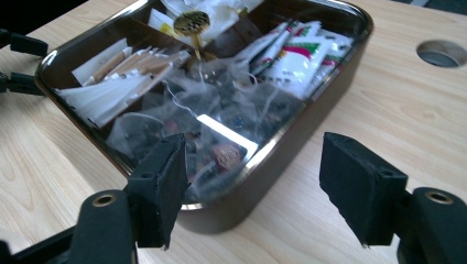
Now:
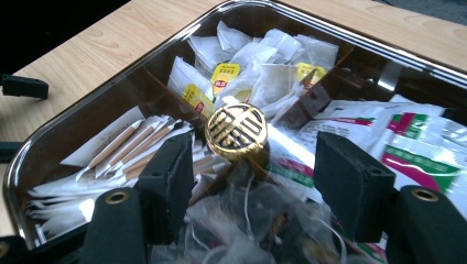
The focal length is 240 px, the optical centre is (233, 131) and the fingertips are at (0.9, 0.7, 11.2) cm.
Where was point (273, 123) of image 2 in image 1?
[218, 35]
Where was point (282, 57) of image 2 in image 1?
[226, 4]
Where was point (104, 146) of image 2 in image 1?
[102, 66]
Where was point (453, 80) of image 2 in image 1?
[323, 2]
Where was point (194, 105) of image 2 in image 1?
[168, 35]
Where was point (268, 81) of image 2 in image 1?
[216, 18]
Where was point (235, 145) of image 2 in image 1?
[191, 31]
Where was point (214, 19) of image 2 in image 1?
out of view
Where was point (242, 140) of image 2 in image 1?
[196, 28]
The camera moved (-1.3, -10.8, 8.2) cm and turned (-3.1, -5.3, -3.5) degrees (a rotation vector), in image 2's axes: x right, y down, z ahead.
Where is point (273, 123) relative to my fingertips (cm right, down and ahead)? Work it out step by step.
Same point in image 1: (218, 35)
Lens distortion: small
Corrected for the turn = (218, 35) rotated by (3.1, 5.3, 3.5) degrees = (247, 20)
Parallax in y = 20 - 123 = -103 px
Pixels from centre = 20 - 131 = -111 px
Depth = (focal length · move down - pixels from centre · move ahead) / parallax = (240 · (-10.8) - (-111) · 8.2) / (-103) = (-2592 - (-910.2)) / (-103) = -1681.8 / (-103) = 16.3 cm
Right of the camera = (x - centre x) · depth / focal length = (273 - 233) · 16.3 / 240 = 2.7 cm
Down from the camera = (y - centre y) · depth / focal length = (123 - 131) · 16.3 / 240 = -0.5 cm
From the fingertips = (right, down, depth) - fingertips = (2.7, -0.5, 16.3) - (0.9, 0.7, 11.2) = (1.8, -1.2, 5.1) cm
Between the fingers? no
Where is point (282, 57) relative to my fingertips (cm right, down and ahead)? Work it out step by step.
Same point in image 1: (226, 4)
Lens distortion: small
Corrected for the turn = (226, 4) rotated by (3.1, 5.3, 3.5) degrees = (257, -13)
Parallax in y = -13 - 57 = -70 px
Pixels from centre = -13 - 131 = -144 px
Depth = (focal length · move down - pixels from centre · move ahead) / parallax = (240 · (-10.8) - (-144) · 8.2) / (-70) = (-2592 - (-1180.8)) / (-70) = -1411.2 / (-70) = 20.2 cm
Right of the camera = (x - centre x) · depth / focal length = (282 - 233) · 20.2 / 240 = 4.1 cm
Down from the camera = (y - centre y) · depth / focal length = (57 - 131) · 20.2 / 240 = -6.2 cm
From the fingertips = (right, down, depth) - fingertips = (4.1, -6.2, 20.2) - (0.9, 0.7, 11.2) = (3.2, -6.9, 9.0) cm
Between the fingers? no
